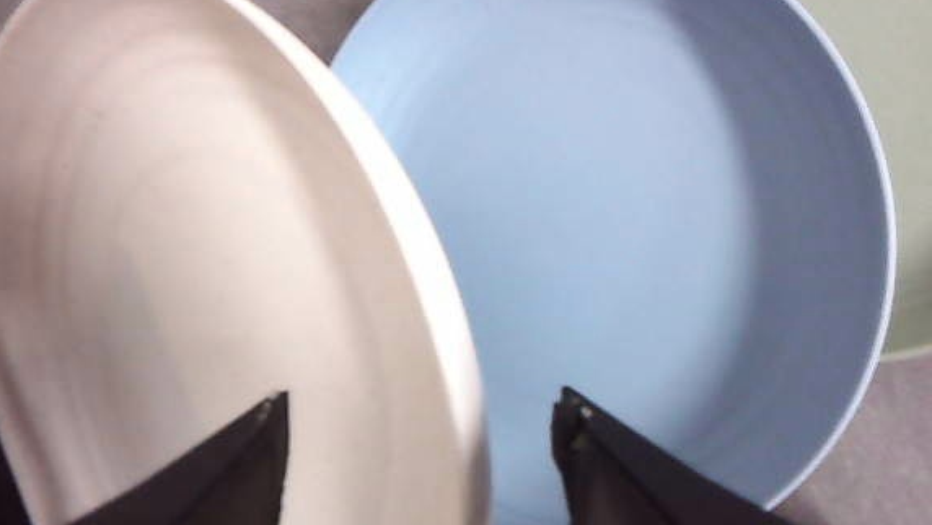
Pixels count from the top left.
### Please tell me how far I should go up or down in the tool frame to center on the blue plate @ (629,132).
up 2.8 centimeters

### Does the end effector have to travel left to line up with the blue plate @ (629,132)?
no

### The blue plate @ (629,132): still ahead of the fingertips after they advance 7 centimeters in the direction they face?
yes

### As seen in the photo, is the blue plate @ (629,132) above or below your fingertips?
above

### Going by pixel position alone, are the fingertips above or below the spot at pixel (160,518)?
above

